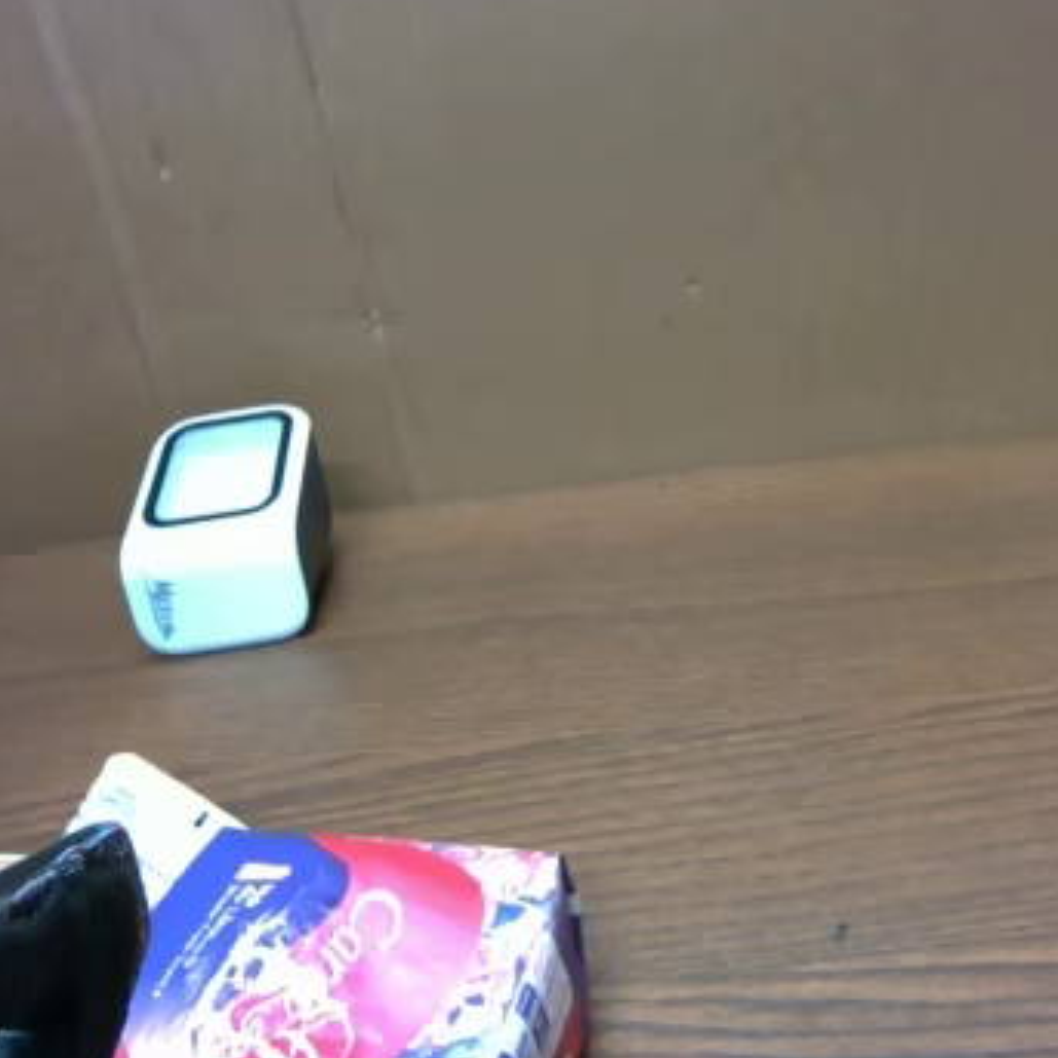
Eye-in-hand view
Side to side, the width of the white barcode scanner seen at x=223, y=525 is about 4.0 inches.
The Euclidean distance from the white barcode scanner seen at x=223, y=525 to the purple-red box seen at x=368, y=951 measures 12.1 inches.
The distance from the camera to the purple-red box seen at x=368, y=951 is 9.9 inches.
